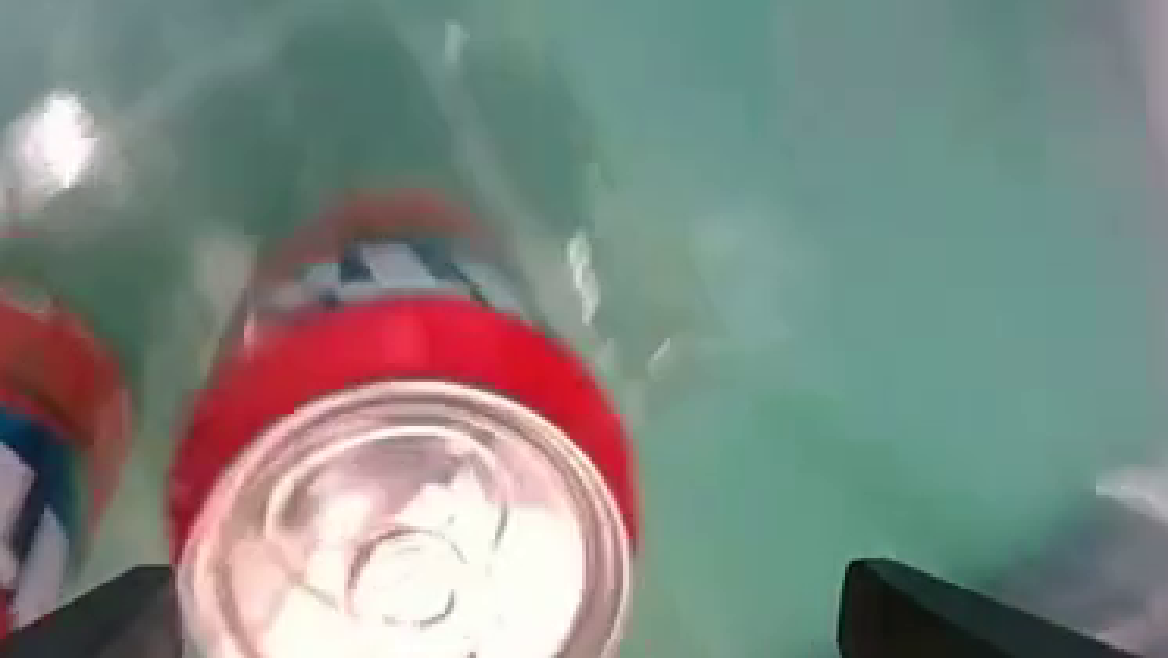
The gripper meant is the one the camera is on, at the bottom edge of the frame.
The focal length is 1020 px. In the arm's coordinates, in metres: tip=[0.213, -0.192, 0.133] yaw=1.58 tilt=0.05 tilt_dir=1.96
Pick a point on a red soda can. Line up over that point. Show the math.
Red soda can: at (396, 562)
Spot straight below the gripper: (514, 545)
Gap right in the image ≈ -0.015 m
Gap up in the image ≈ -0.002 m
Image right, in the arm's axes = (cos(yaw), sin(yaw)) = (cos(1.58), sin(1.58)) = (-0.009, 1.000)
Image up, in the arm's axes = (-sin(yaw), cos(yaw)) = (-1.000, -0.009)
Move = gap right × image right + gap up × image up = -0.015 × (-0.009, 1.000) + (-0.002) × (-1.000, -0.009) = (0.002, -0.015) m
Goal = tip + move = (0.213, -0.192) + (0.002, -0.015) = (0.215, -0.207) m
Distance to move = √(0.002² + (-0.015)²) = 0.015 m
Already lined up (within 0.02 m)? 0.015 < 0.02, so yes
